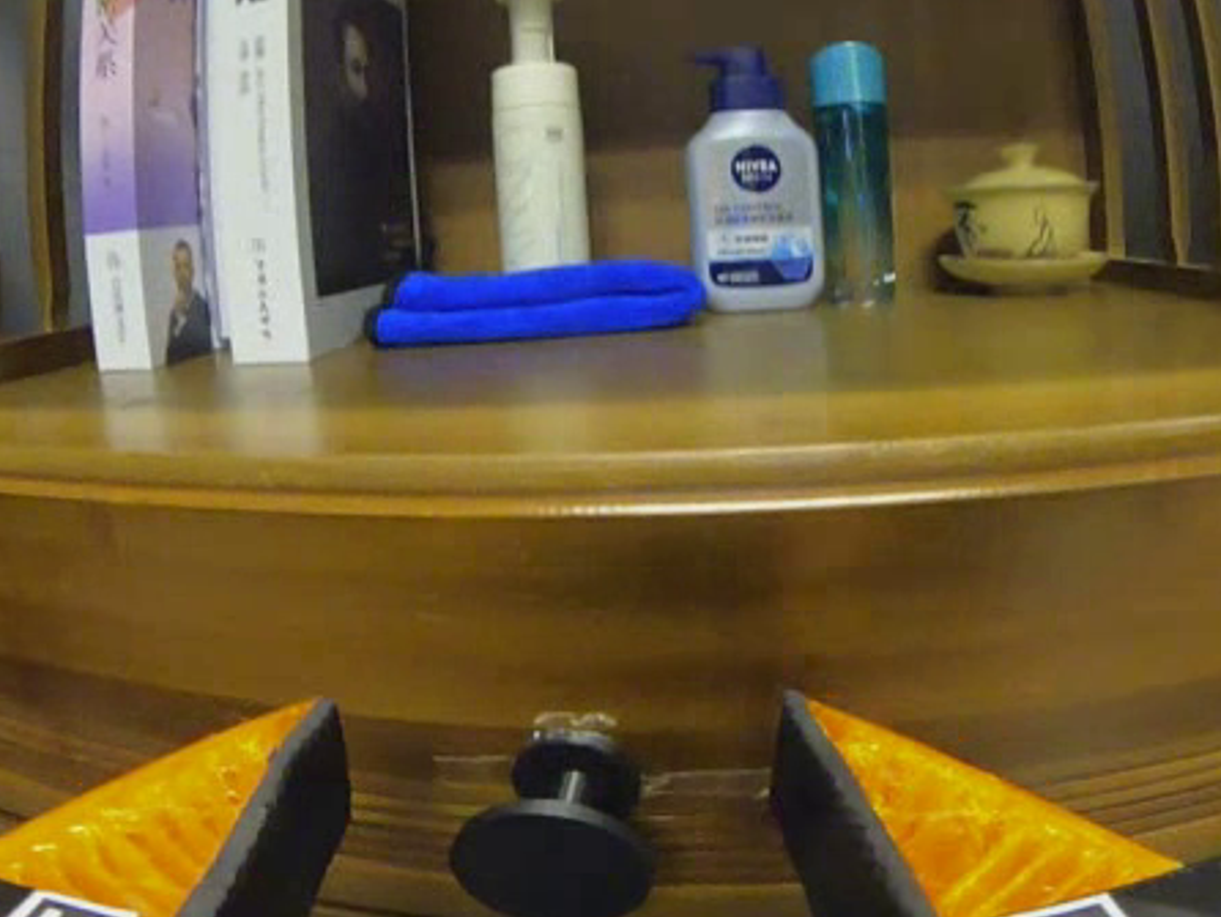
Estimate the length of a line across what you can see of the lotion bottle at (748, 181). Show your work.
Real size ≈ 6.0 cm
Endpoints: (689, 185), (820, 177)
Size in the image = sqrt((820 - 689)^2 + (185 - 177)^2) = 131 px
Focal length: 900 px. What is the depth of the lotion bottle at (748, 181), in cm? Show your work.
Depth = focal length * real size / size in the image = 900 * 6.0 / 131 = 41.2 cm
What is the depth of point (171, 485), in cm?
18.2
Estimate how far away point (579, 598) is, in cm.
16.6
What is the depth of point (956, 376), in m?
0.224
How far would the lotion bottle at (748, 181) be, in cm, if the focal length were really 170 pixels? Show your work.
Depth = focal length * real size / size in the image = 170 * 6.0 / 131 = 7.8 cm
